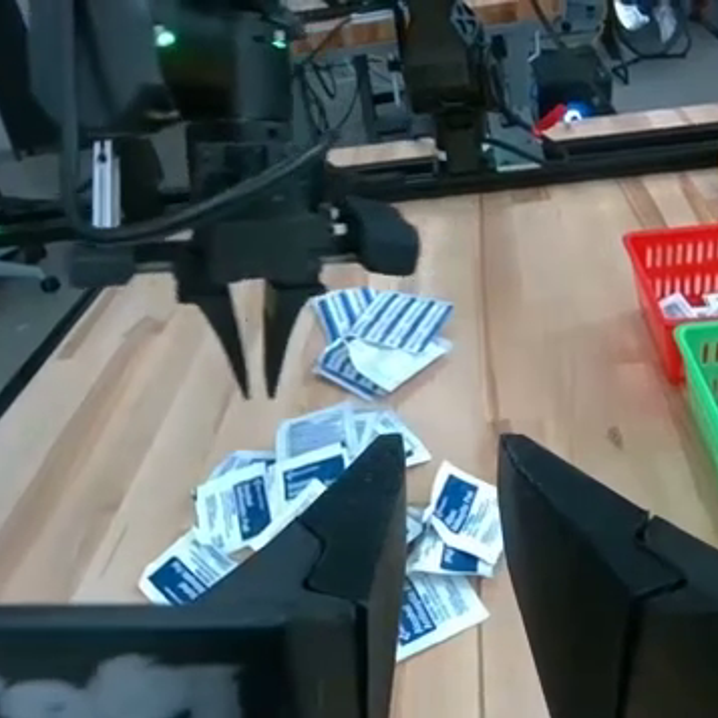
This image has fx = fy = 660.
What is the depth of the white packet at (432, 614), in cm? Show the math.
Real size ≈ 3.4 cm
Edges: (414, 576), (444, 639)
Size in the image = √((444 − 414)² + (639 − 576)²) = 70 px
Distance = focal length × real size ÷ size in the image = 660 × 3.4 ÷ 70 = 32.1 cm
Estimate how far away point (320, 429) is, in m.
0.41
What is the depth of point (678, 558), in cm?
6.7
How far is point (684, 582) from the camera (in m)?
0.06
